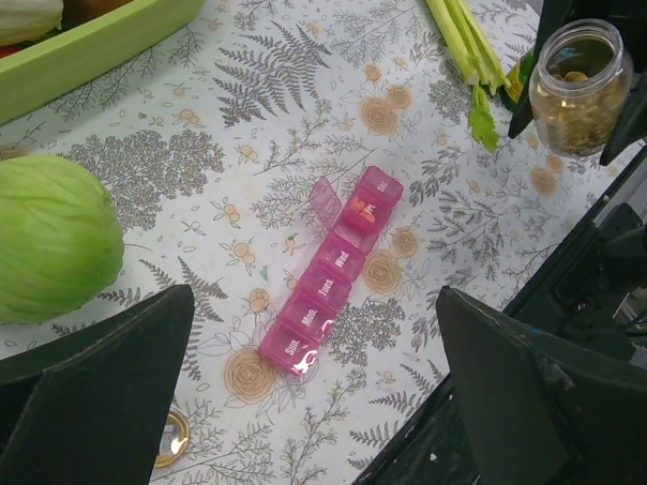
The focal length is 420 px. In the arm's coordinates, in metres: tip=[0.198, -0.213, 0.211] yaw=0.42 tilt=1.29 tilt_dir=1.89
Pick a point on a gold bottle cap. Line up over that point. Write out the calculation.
Gold bottle cap: at (176, 432)
Going straight down, the gripper lands at: (227, 361)
Error right in the picture ≈ -0.032 m
Error up in the picture ≈ -0.049 m
Picture right, in the arm's axes = (cos(yaw), sin(yaw)) = (cos(0.42), sin(0.42)) = (0.913, 0.408)
Picture up, in the arm's axes = (-sin(yaw), cos(yaw)) = (-0.408, 0.913)
Move = error right × picture right + error up × picture up = -0.032 × (0.913, 0.408) + (-0.049) × (-0.408, 0.913) = (-0.009, -0.058) m
New position = tip + move = (0.198, -0.213) + (-0.009, -0.058) = (0.189, -0.271) m
Distance to move = √((-0.009)² + (-0.058)²) = 0.059 m
Lined up already (within 0.02 m)? 0.059 ≥ 0.02, so no
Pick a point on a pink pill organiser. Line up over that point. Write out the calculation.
Pink pill organiser: at (307, 316)
Going straight down, the gripper lands at: (227, 361)
Error right in the picture ≈ 0.054 m
Error up in the picture ≈ 0.033 m
Picture right, in the arm's axes = (cos(yaw), sin(yaw)) = (cos(0.42), sin(0.42)) = (0.913, 0.408)
Picture up, in the arm's axes = (-sin(yaw), cos(yaw)) = (-0.408, 0.913)
Move = error right × picture right + error up × picture up = 0.054 × (0.913, 0.408) + 0.033 × (-0.408, 0.913) = (0.036, 0.052) m
New position = tip + move = (0.198, -0.213) + (0.036, 0.052) = (0.234, -0.161) m
Distance to move = √(0.036² + 0.052²) = 0.063 m
Lined up already (within 0.02 m)? 0.063 ≥ 0.02, so no
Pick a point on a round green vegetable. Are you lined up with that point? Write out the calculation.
Round green vegetable: at (55, 247)
Going straight down, the gripper lands at: (227, 361)
Error right in the picture ≈ -0.109 m
Error up in the picture ≈ 0.041 m
Picture right, in the arm's axes = (cos(yaw), sin(yaw)) = (cos(0.42), sin(0.42)) = (0.913, 0.408)
Picture up, in the arm's axes = (-sin(yaw), cos(yaw)) = (-0.408, 0.913)
Move = error right × picture right + error up × picture up = -0.109 × (0.913, 0.408) + 0.041 × (-0.408, 0.913) = (-0.116, -0.007) m
New position = tip + move = (0.198, -0.213) + (-0.116, -0.007) = (0.082, -0.220) m
Distance to move = √((-0.116)² + (-0.007)²) = 0.116 m
Lined up (within 0.02 m)? 0.116 ≥ 0.02, so no
